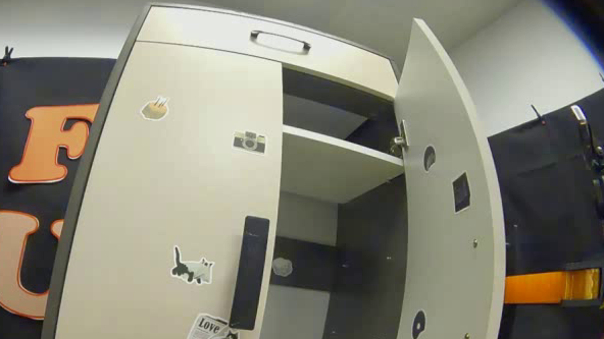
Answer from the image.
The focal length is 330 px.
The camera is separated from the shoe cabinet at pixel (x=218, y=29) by 58.5 centimeters.
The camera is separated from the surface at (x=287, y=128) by 51.1 centimeters.
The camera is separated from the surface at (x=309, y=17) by 190.0 centimeters.
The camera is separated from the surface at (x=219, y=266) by 37.6 centimeters.
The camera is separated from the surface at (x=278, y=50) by 60.2 centimeters.
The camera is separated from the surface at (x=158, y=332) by 31.2 centimeters.
